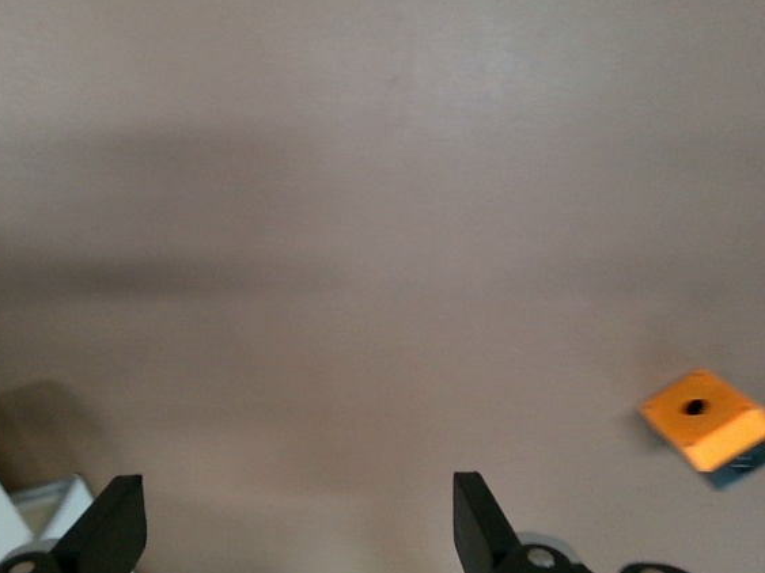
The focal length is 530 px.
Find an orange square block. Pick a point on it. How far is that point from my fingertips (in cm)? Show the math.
Where the fingertips would meet: at (298, 482), depth ≈ 16.4 cm
Orange square block: at (700, 418), depth ≈ 48.9 cm
Forward = object depth - fingertip depth = 48.9 - 16.4 = 32.5 cm
Right of the fingertips ≈ 35.6 cm
Down from the fingertips ≈ 6.0 cm
Distance = sqrt(forward^2 + right^2 + down^2) = sqrt(32.5^2 + 35.6^2 + 6.0^2) = 48.6 cm
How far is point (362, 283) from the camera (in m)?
0.486
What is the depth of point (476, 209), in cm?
46.7
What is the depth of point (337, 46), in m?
0.418
